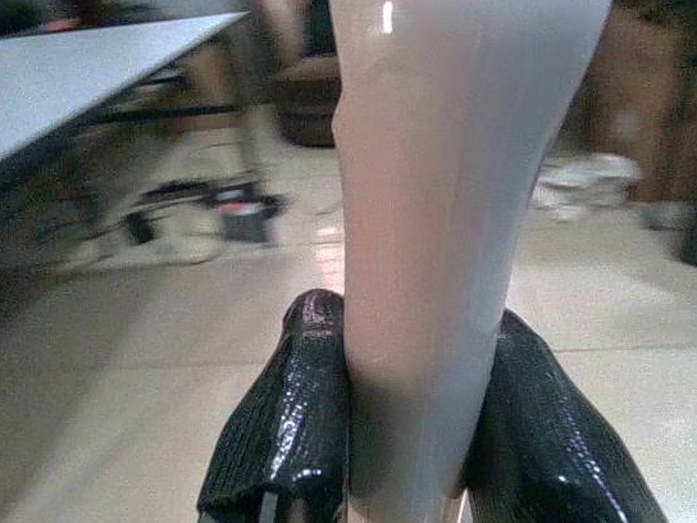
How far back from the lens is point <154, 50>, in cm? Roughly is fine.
95

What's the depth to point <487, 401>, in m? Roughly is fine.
0.07

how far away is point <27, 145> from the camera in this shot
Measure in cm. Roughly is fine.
58

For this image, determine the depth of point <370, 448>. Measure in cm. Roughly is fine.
7

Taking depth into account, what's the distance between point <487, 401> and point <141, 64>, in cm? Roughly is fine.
94

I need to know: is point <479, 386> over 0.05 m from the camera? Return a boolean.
true

